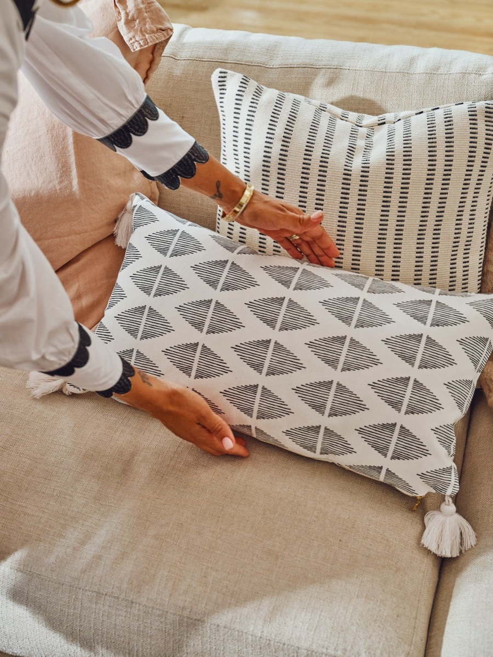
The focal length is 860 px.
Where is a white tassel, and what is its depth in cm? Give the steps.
Position in the image: (447, 531)
Edge pixels: (437, 511), (459, 554)
Span in pixels = sqrt((459 - 437)^2 + (554 - 511)^2) = 48 px
Actual span ≈ 6.2 cm
Depth = focal length * actual span / span in pixels = 860 * 6.2 / 48 = 111.1 cm
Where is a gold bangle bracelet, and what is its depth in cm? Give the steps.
Position in the image: (240, 204)
Edge pixels: (227, 220), (252, 185)
Span in pixels = sqrt((252 - 227)^2 + (220 - 185)^2) = 43 px
Actual span ≈ 5.9 cm
Depth = focal length * actual span / span in pixels = 860 * 5.9 / 43 = 118.0 cm
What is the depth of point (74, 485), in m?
1.156
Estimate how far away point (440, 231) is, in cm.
117.2
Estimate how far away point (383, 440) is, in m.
1.102
